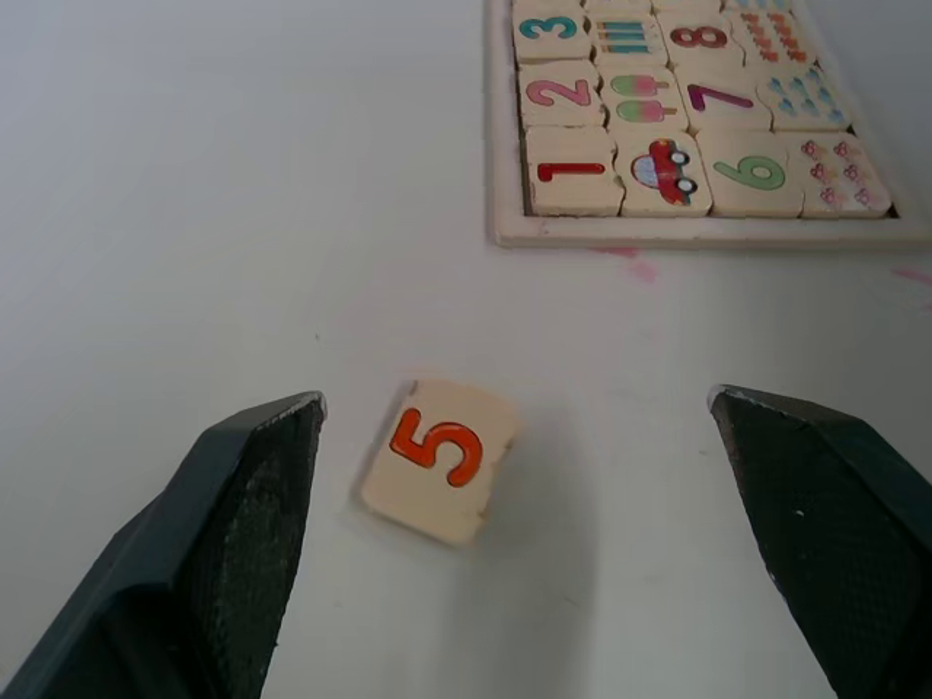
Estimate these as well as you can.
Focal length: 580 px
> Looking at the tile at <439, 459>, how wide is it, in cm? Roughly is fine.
~3 centimeters
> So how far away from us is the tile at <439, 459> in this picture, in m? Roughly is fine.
~0.13 meters
